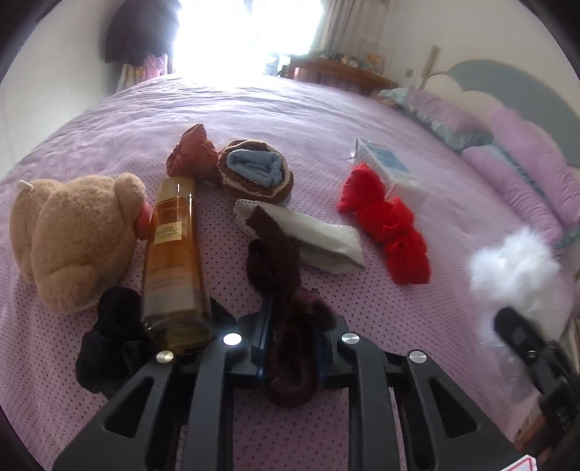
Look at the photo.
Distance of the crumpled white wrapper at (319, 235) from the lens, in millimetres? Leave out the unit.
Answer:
138
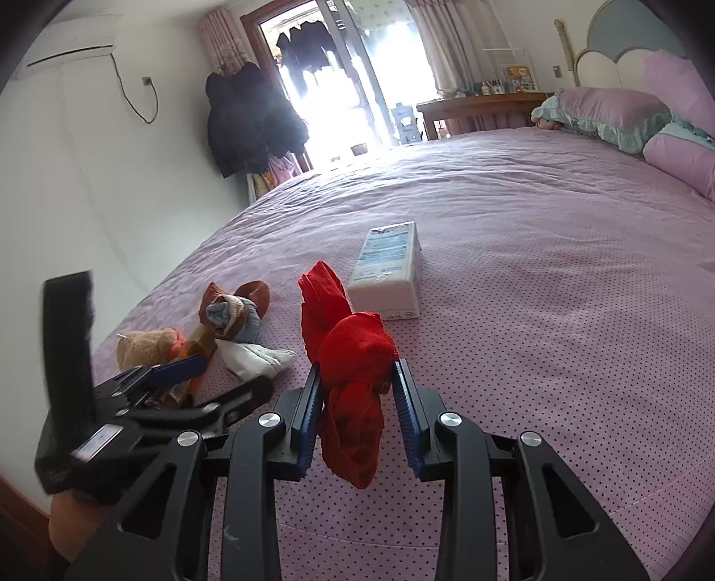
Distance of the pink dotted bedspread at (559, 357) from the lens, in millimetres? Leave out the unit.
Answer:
146
